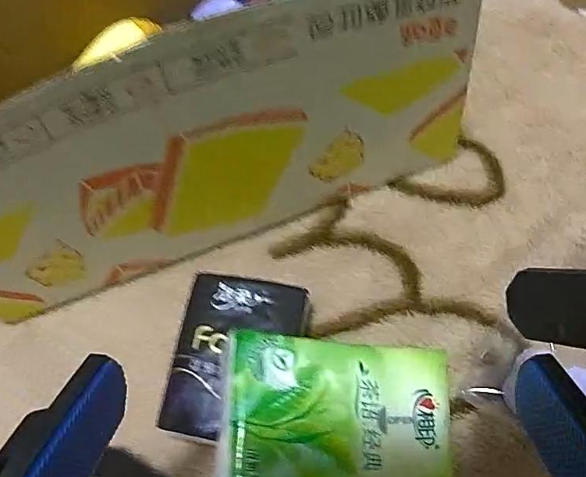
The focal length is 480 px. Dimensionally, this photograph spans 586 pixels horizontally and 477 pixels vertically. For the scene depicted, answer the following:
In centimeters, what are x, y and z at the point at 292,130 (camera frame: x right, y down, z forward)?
(0.0, -3.9, 17.1)

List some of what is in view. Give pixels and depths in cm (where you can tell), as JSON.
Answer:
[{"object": "black tissue pack", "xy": [216, 354]}, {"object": "green tissue pack", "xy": [337, 419], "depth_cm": 13.1}, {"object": "cardboard box", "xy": [187, 151], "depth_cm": 16.1}]

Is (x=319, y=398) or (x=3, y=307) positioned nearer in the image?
(x=319, y=398)

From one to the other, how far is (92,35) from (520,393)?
10.67 inches

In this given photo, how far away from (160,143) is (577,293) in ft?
0.429

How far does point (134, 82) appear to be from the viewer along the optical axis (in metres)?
0.130

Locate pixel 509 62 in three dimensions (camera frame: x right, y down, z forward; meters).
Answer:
(0.131, -0.107, 0.258)

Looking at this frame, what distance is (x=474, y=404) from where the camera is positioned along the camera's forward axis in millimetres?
168

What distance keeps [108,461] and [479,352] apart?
0.507 ft

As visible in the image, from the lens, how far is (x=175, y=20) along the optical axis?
257mm

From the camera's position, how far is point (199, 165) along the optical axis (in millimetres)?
169

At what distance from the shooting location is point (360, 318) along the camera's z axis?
0.630ft

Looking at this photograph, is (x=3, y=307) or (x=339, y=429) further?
(x=3, y=307)

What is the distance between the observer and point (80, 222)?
0.170 meters

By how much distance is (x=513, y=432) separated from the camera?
16.0cm

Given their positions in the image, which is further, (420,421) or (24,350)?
(24,350)

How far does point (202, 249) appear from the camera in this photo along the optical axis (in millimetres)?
211

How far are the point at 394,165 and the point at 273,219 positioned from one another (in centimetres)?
5.9
